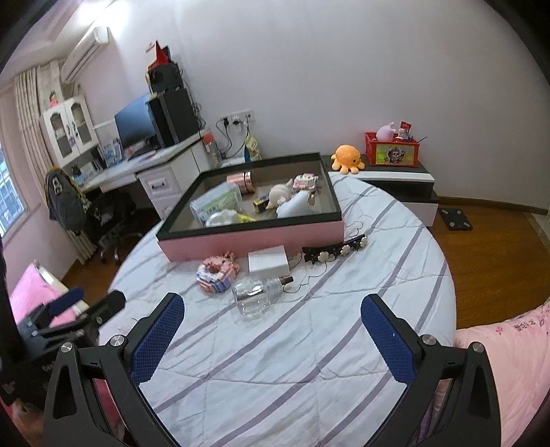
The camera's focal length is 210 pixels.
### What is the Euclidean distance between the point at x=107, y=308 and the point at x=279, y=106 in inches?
The distance of the point at x=107, y=308 from the point at x=279, y=106 is about 56.3 in.

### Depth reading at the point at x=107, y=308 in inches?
From where the picture was taken, the point at x=107, y=308 is about 4.8 in away.

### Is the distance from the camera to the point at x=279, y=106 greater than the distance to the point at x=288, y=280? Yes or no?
Yes

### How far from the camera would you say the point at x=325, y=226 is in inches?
Along the camera's viewing axis, the point at x=325, y=226 is 10.4 in out.

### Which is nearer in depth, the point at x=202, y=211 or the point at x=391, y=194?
Between the point at x=202, y=211 and the point at x=391, y=194, the one that comes first in depth is the point at x=202, y=211.

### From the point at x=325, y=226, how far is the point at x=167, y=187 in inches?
The estimated distance from the point at x=167, y=187 to the point at x=325, y=226 is 46.1 in.

